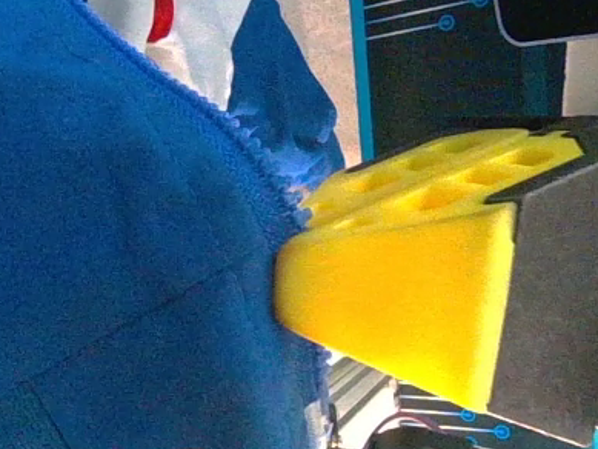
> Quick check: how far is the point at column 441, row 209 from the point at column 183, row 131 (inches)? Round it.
That's roughly 2 inches.
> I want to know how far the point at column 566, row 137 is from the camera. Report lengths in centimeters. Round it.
I'd estimate 12 centimeters.
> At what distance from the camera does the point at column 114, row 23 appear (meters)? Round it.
The point at column 114, row 23 sits about 0.28 meters away.
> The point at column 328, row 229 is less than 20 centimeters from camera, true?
yes
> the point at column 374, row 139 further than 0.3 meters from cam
yes
